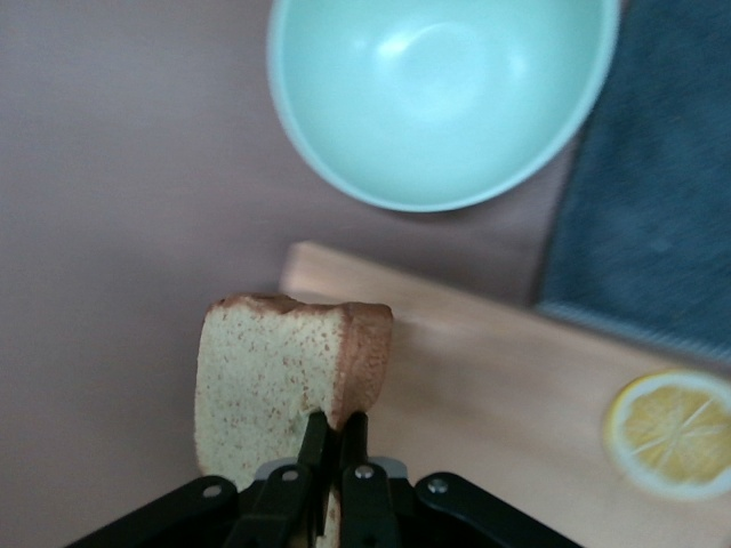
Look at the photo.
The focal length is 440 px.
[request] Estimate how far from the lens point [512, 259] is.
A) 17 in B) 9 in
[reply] B
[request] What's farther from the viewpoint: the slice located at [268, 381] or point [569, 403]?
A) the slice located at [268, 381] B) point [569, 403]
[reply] B
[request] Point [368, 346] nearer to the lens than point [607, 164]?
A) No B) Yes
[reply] B
